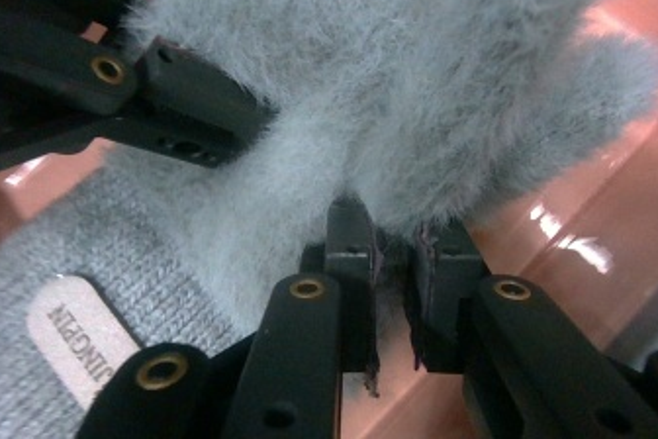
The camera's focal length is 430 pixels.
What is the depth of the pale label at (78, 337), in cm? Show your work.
Actual size ~ 1.5 cm
Endpoints: (48, 361), (111, 312)
Size in the image = sqrt((111 - 48)**2 + (361 - 312)**2) = 80 px
Depth = focal length * actual size / size in the image = 430 * 1.5 / 80 = 8.1 cm
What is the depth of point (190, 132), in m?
0.085
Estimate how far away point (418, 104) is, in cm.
8.5
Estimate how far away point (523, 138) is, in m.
0.083
